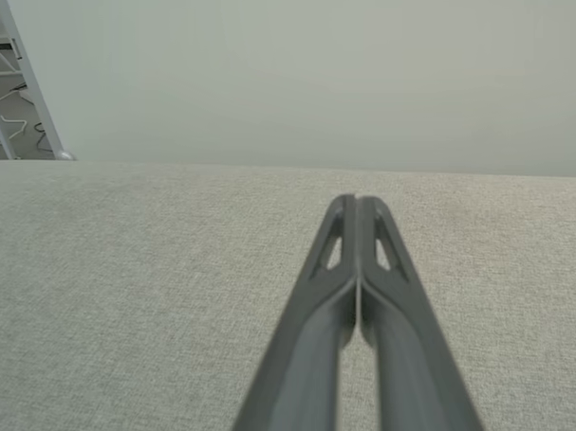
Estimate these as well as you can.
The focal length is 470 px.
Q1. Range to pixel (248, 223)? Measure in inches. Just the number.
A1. 16.0

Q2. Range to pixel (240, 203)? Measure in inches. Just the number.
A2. 17.4

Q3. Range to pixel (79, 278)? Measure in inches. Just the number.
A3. 14.7

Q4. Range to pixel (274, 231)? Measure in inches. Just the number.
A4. 15.4

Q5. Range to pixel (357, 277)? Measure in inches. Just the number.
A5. 3.2

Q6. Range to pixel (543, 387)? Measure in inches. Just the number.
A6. 9.5

